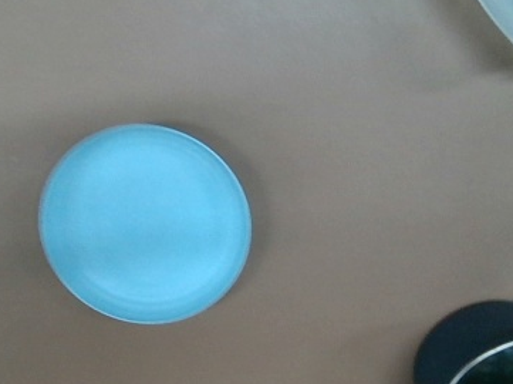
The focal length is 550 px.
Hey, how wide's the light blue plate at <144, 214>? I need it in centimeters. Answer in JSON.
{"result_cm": 20.6}

